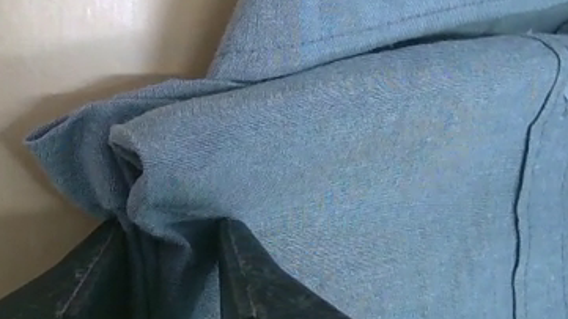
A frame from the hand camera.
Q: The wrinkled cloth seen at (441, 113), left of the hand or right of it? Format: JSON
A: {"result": "right"}
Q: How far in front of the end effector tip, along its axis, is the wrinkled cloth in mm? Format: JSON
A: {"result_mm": 28}
